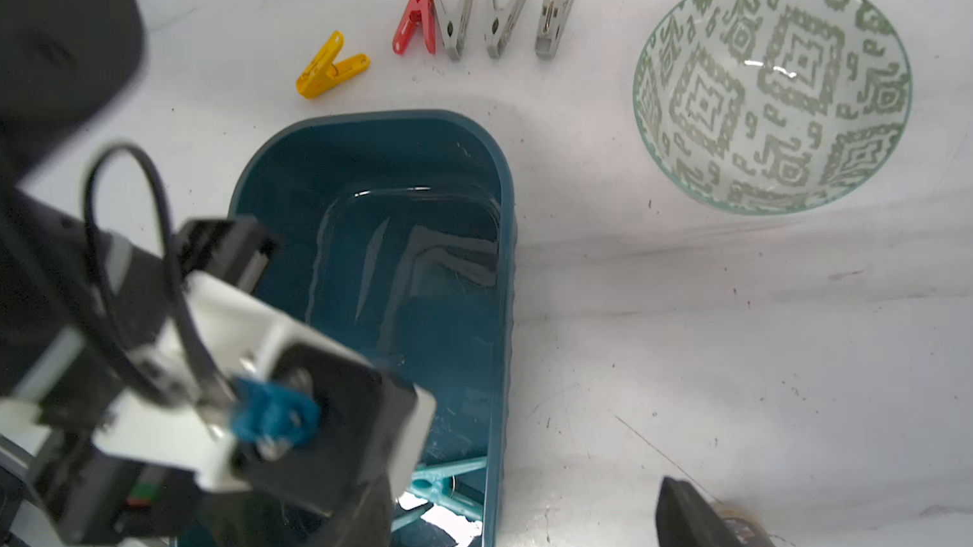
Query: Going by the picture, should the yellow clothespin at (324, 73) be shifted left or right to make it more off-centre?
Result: left
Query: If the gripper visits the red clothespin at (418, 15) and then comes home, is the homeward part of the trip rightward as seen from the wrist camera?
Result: yes
